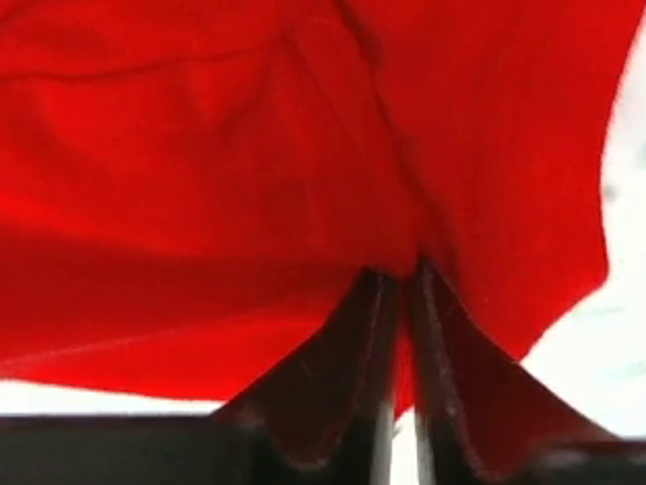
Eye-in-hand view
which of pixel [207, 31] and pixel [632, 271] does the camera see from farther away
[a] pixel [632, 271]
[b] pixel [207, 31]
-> [a] pixel [632, 271]
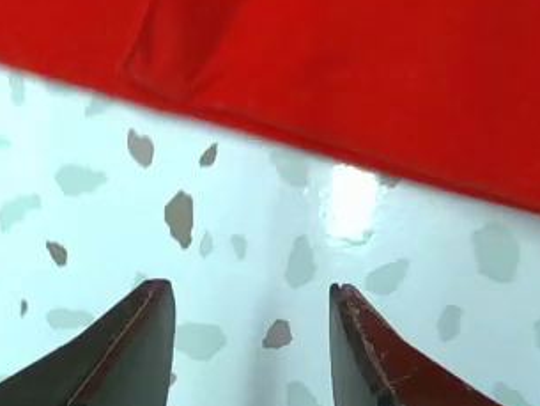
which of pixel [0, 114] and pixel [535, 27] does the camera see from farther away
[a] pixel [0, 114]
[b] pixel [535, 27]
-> [a] pixel [0, 114]
